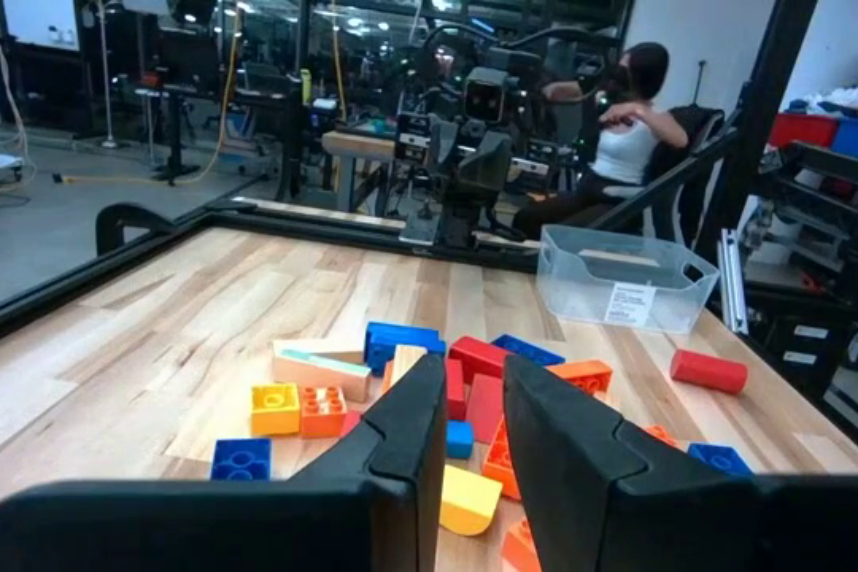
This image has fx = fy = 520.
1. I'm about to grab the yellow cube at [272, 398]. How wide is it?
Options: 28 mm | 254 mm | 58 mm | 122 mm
28 mm
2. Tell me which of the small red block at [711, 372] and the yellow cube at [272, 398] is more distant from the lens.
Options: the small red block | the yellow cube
the small red block
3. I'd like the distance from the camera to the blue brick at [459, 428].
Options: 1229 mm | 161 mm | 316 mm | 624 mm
316 mm
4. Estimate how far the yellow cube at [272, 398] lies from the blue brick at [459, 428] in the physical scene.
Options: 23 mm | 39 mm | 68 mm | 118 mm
118 mm
